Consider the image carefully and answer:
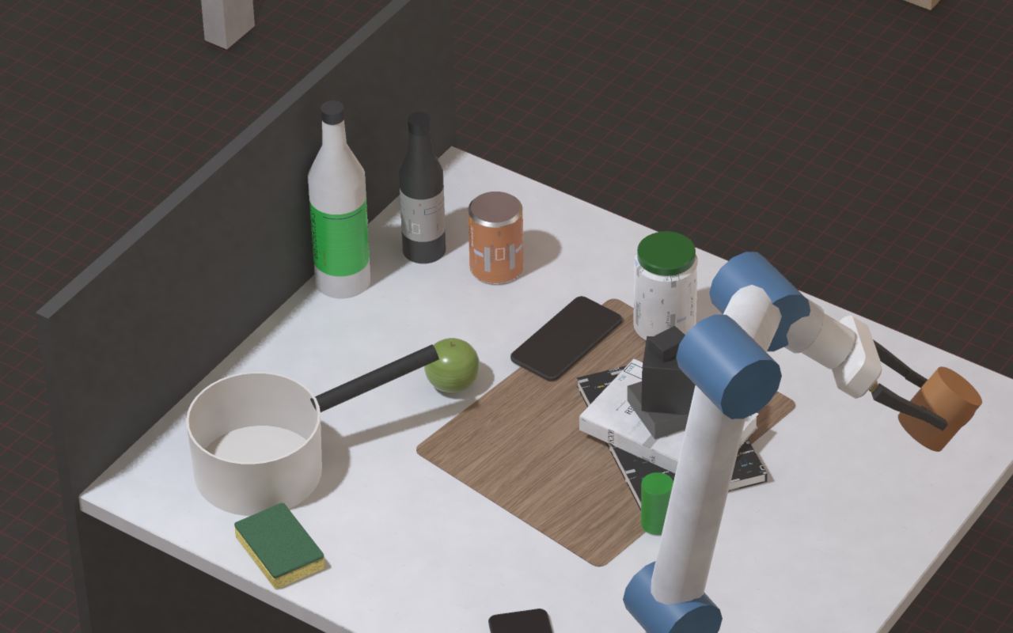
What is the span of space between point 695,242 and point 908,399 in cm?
171.2

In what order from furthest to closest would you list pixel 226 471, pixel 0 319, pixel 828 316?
pixel 0 319 → pixel 226 471 → pixel 828 316

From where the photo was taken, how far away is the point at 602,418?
4370mm

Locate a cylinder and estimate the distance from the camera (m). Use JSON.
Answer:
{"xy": [654, 502], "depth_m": 4.230}

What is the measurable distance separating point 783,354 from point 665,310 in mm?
172

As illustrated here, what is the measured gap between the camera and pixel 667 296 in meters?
4.466

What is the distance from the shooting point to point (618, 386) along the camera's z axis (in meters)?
4.414

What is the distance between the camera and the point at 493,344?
4540 mm

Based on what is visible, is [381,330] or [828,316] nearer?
[828,316]

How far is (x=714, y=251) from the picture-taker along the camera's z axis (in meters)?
6.116

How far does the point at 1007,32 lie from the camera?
658.7cm

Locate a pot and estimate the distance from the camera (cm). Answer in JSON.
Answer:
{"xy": [270, 434], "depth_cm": 441.0}

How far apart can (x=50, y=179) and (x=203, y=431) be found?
2013 millimetres

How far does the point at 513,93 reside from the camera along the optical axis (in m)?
6.464

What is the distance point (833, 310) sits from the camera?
4.581 meters

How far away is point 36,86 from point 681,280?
237.1cm

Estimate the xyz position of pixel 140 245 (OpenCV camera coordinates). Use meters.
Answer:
(-0.457, -0.089, 4.240)

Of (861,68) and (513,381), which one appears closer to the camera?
(513,381)

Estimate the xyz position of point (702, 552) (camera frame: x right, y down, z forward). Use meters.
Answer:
(0.223, 0.269, 3.858)
